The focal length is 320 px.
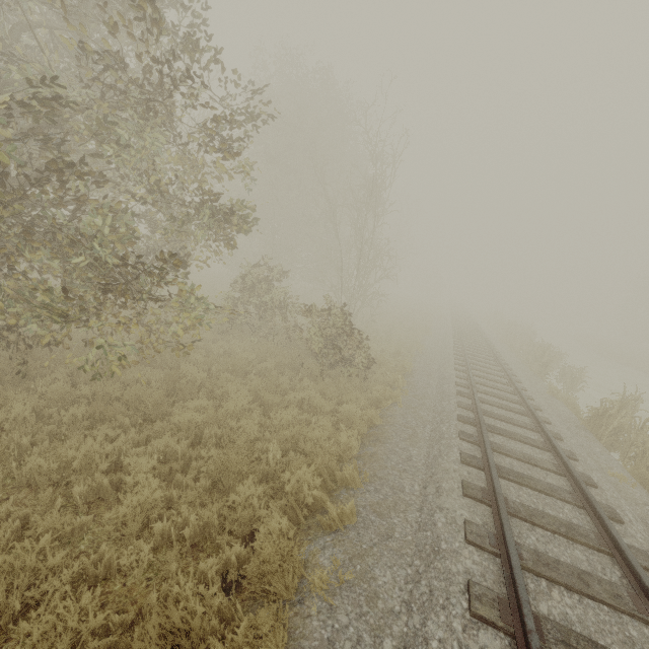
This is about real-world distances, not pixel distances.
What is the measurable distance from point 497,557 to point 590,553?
1.57m

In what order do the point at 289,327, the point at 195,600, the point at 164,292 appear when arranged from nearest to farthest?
the point at 195,600, the point at 289,327, the point at 164,292

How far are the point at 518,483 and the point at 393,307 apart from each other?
25223mm

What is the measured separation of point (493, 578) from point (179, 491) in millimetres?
4129

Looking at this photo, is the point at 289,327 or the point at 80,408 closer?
the point at 80,408

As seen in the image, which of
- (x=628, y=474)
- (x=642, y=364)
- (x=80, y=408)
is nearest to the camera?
(x=80, y=408)

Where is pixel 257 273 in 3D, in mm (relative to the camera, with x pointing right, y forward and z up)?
(-2474, 11906, 1879)

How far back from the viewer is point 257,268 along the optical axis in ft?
39.4

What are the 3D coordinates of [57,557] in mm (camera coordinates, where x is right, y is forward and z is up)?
(-2581, 3135, -2248)

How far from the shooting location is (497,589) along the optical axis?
141 inches

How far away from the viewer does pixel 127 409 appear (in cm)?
635

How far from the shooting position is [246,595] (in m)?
3.62

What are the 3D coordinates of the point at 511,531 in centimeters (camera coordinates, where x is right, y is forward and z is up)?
(241, 418, -267)

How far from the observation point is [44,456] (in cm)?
448

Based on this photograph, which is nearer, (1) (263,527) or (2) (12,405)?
(1) (263,527)

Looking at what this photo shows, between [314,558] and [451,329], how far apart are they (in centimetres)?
2226

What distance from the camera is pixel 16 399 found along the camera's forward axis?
17.9 feet

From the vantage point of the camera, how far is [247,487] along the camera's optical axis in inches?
188

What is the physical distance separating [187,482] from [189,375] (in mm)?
3046

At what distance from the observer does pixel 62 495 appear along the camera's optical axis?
442cm

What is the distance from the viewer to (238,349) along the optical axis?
415 inches

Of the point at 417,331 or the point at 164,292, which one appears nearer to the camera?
the point at 164,292
